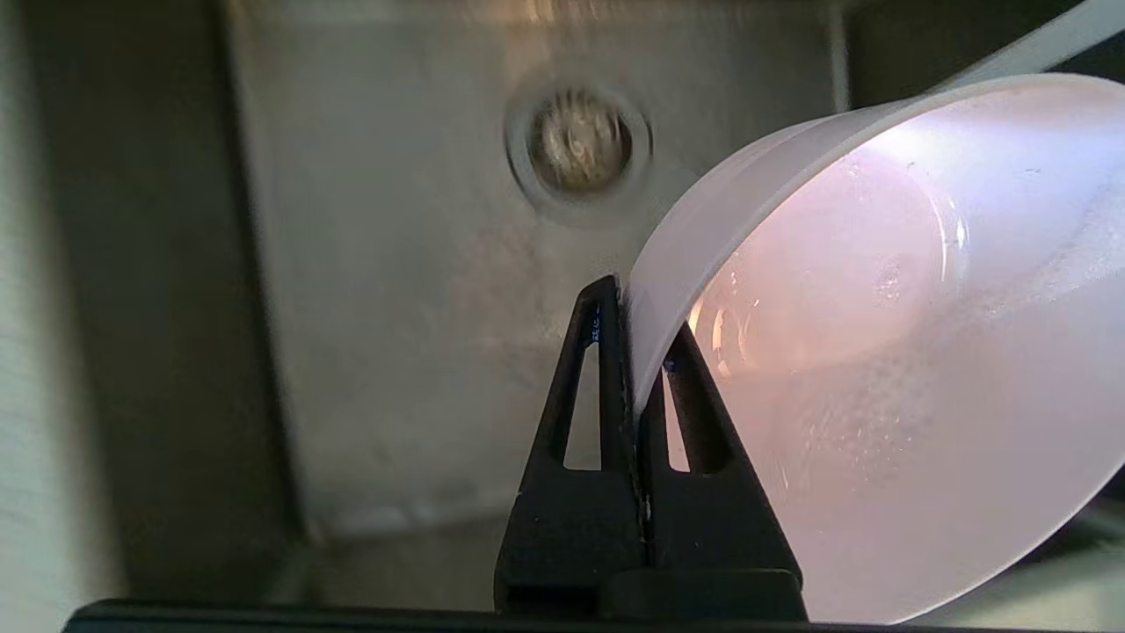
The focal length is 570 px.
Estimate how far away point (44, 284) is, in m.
0.191
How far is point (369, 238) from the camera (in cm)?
40.7
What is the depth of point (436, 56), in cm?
40.6
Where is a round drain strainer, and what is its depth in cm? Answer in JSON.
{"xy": [578, 144], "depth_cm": 43.4}
